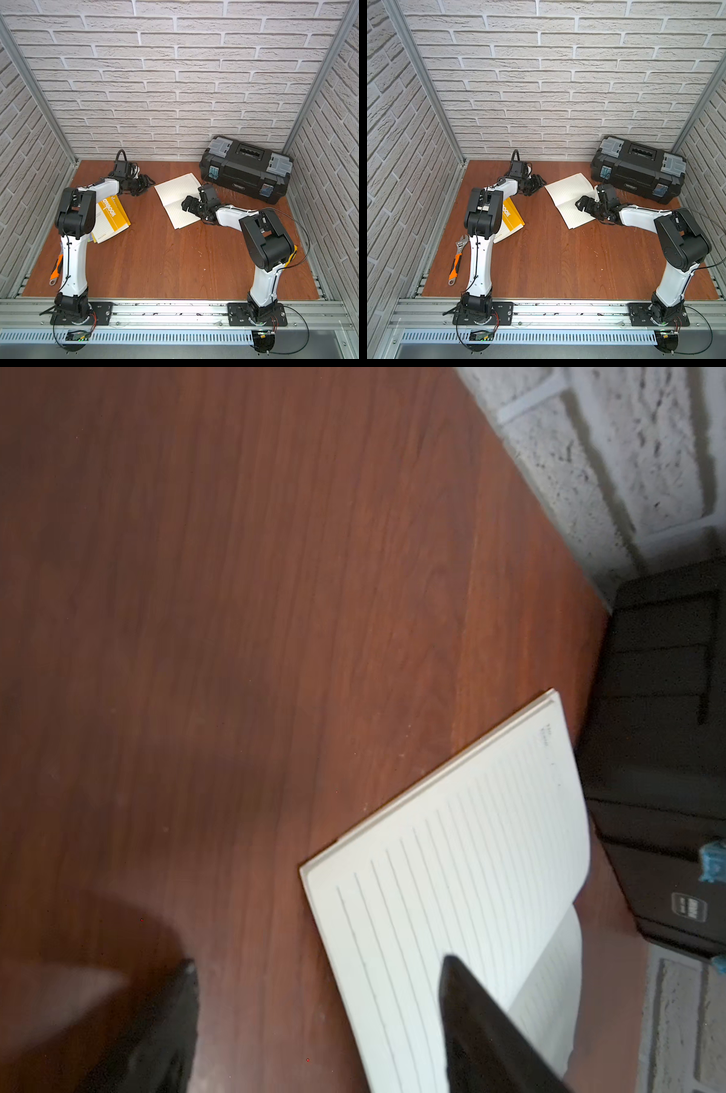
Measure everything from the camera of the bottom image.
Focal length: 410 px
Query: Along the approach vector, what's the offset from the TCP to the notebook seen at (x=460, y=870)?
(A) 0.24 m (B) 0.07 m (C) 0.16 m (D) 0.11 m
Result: (B) 0.07 m
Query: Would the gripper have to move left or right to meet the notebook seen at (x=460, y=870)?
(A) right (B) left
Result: (A) right
